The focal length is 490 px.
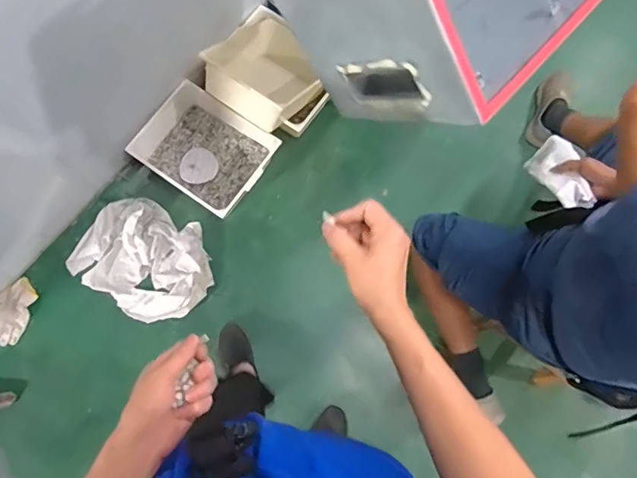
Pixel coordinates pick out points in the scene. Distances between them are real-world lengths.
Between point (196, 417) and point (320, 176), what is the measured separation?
3.582 feet

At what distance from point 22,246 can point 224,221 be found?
550 mm

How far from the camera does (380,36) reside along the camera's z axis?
0.653 metres

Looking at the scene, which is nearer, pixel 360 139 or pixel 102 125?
pixel 102 125

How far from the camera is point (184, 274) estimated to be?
4.494 feet

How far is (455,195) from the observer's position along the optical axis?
150.1cm

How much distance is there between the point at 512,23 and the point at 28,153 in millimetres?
1042

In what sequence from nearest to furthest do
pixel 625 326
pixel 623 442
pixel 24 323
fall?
pixel 625 326 → pixel 623 442 → pixel 24 323

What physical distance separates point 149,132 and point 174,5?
37.2 cm

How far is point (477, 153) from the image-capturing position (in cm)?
151.9

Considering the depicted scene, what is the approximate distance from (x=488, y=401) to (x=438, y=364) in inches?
34.40

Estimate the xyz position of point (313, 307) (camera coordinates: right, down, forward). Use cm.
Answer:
(-2.1, 20.1, 148.0)

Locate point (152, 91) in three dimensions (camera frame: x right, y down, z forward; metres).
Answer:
(-0.465, -0.410, 1.335)

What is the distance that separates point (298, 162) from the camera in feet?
4.870

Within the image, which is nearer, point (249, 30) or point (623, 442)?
point (623, 442)

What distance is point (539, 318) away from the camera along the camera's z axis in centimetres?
91.9

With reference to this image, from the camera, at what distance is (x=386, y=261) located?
0.470 m

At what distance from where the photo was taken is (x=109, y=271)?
1383mm

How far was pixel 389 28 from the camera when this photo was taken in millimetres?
636

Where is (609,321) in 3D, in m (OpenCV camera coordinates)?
(0.413, 0.117, 0.744)

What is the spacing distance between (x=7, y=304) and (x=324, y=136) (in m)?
1.029

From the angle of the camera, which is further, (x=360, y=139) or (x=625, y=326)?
(x=360, y=139)

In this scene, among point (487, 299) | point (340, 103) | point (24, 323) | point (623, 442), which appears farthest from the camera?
point (24, 323)
